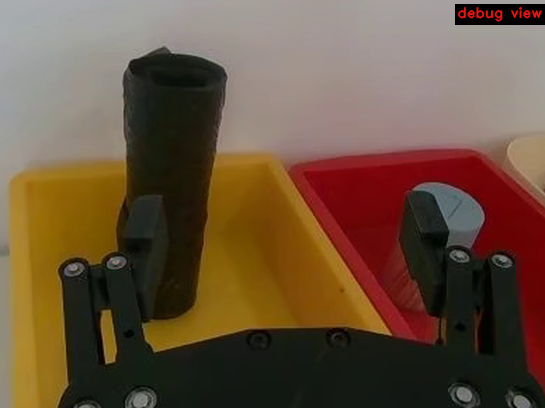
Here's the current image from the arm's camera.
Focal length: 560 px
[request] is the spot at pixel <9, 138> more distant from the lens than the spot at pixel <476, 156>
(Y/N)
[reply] N
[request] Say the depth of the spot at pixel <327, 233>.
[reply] 37cm
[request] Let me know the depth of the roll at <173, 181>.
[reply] 30cm
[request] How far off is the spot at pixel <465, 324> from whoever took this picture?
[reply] 14cm
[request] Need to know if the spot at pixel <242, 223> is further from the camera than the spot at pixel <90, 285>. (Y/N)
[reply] Y
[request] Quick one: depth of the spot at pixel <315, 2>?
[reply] 35cm
